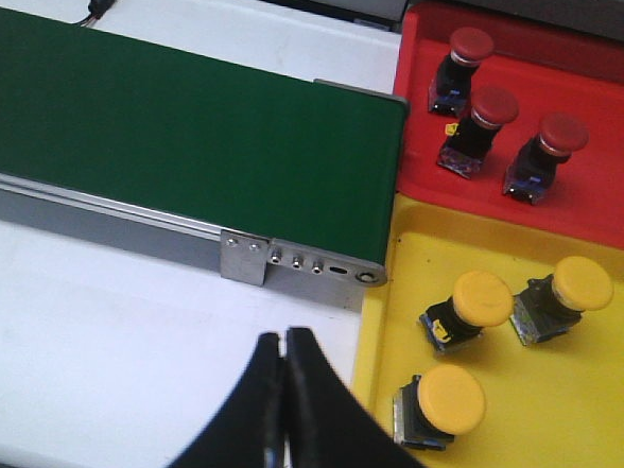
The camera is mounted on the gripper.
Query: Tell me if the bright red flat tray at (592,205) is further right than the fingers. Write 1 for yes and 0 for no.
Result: 1
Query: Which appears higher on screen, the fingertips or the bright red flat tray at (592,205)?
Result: the bright red flat tray at (592,205)
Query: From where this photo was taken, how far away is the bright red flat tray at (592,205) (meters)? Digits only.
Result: 0.466
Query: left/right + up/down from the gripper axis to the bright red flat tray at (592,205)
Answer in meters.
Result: right 0.270 and down 0.073
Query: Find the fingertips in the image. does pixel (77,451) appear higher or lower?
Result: lower
